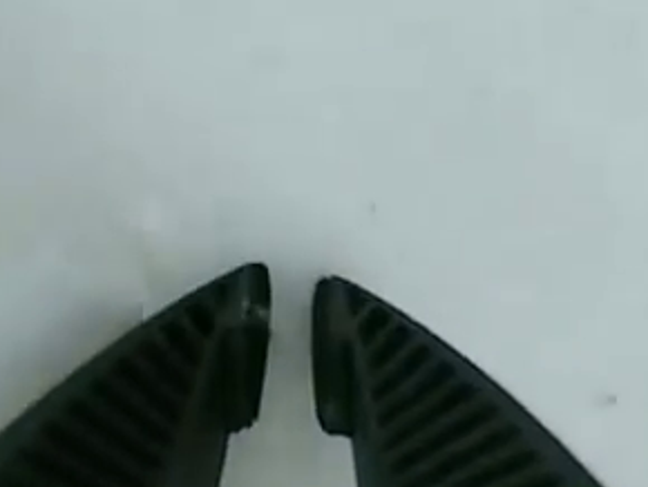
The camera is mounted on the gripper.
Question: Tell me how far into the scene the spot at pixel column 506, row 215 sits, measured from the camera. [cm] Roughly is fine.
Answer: Depth: 14 cm.

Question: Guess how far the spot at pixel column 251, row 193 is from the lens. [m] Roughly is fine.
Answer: About 0.14 m from the camera.

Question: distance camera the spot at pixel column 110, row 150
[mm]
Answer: Looks like 134 mm.

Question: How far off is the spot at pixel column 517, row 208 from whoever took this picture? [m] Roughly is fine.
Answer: Somewhere near 0.14 m.

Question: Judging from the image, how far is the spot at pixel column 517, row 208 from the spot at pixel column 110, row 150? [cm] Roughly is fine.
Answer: Just about 6 cm.

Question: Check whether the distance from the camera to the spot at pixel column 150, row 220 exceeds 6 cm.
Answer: Yes

